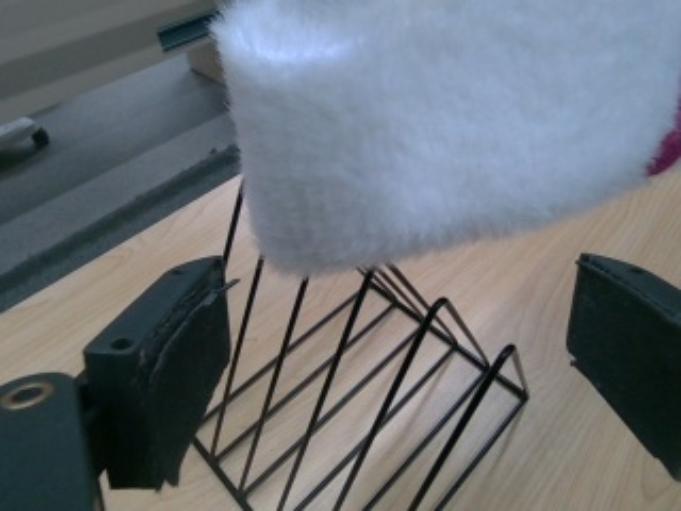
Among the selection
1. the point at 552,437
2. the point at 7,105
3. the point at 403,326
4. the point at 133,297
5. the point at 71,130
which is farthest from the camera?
the point at 71,130

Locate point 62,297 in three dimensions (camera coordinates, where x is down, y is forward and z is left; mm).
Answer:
(37, 416, 250)

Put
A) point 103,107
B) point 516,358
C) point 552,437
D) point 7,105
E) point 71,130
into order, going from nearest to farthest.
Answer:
point 552,437
point 516,358
point 7,105
point 71,130
point 103,107

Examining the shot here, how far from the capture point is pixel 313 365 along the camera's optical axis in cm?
36.1

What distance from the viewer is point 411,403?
33.5cm

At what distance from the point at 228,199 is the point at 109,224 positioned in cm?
104.0

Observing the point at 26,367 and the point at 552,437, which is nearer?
the point at 552,437

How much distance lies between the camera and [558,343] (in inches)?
14.30

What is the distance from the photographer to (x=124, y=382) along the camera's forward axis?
0.064 metres

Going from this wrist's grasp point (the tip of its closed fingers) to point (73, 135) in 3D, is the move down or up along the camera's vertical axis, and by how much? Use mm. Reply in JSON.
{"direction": "up", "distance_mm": 448}

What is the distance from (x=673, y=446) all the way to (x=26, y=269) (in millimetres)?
1503

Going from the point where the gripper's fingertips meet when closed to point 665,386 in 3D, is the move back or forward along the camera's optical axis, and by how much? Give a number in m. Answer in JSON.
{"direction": "back", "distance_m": 0.041}

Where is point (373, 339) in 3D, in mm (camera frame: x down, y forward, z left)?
(68, 373, -27)

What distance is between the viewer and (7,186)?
150.6cm

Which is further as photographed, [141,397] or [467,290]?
[467,290]

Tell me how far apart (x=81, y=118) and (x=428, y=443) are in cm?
191.8

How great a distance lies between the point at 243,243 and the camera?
453 mm

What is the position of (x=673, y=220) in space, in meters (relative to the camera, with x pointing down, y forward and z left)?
(-0.035, 0.453, -0.334)

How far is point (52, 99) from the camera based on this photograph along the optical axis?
1.215 metres

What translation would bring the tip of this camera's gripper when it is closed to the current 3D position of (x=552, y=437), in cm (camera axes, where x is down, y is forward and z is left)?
(11.9, 20.2, -13.4)

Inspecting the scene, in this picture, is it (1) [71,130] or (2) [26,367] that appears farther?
(1) [71,130]

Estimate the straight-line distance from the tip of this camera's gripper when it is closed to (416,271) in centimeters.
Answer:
31.4

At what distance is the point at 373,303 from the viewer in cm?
39.8

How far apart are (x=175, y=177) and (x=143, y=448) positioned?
5.052 feet

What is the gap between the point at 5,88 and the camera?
112.4 centimetres

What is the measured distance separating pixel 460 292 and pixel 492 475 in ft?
0.498

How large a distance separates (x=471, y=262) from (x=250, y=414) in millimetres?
234
